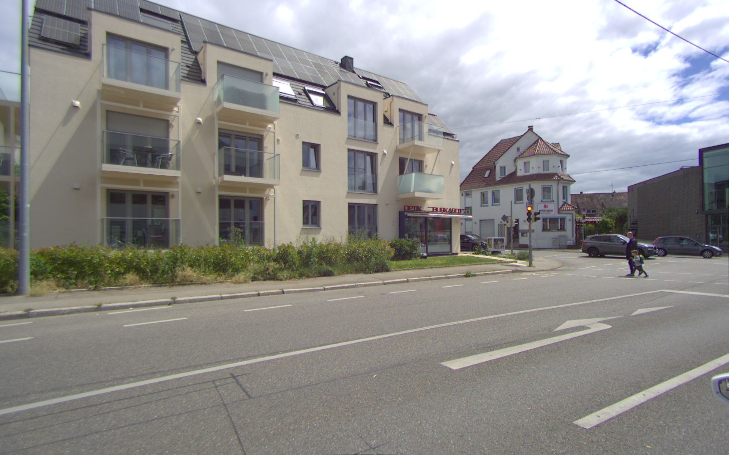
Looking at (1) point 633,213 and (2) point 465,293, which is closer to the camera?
(2) point 465,293

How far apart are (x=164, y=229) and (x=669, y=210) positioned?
47161 millimetres

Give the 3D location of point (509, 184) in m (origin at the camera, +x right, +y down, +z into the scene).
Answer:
(16.88, -5.23, 44.36)

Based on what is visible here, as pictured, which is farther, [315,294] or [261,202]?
[261,202]

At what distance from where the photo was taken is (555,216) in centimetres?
4161

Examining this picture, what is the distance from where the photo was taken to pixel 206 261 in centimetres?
1135

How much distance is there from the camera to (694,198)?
37.3 m

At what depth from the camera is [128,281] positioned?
32.9 feet

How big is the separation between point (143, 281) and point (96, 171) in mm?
4947

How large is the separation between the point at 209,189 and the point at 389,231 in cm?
995

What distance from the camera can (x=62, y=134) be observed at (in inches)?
503

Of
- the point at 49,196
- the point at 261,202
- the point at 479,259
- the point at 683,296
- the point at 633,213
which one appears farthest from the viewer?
the point at 633,213

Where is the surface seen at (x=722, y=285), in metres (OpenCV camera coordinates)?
(10.85, 1.63, 11.41)

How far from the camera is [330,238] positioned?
15.7 meters

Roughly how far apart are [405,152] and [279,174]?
8.20 metres

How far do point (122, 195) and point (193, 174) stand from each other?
2.59 metres

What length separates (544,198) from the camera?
4169 cm

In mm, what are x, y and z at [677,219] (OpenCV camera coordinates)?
(32303, -1096, 38854)

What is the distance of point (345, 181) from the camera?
64.5ft

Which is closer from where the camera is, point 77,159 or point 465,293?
point 465,293

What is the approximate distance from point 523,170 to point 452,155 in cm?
2274

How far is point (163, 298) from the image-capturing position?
8.66 meters

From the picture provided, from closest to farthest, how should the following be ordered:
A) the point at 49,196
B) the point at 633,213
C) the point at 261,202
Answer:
1. the point at 49,196
2. the point at 261,202
3. the point at 633,213
